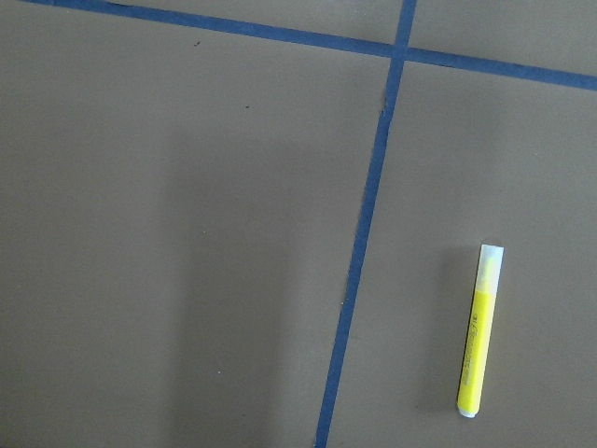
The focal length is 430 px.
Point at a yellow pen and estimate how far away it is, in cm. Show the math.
Pixel: (490, 259)
Endpoints: (466, 416), (492, 245)
Apparent size = √((492 - 466)² + (416 - 245)²) = 173 px
Actual size ≈ 13.4 cm
Distance = focal length × actual size / apparent size = 430 × 13.4 / 173 = 33.3 cm
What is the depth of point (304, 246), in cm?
34.6
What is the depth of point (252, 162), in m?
0.347
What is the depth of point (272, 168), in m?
0.346
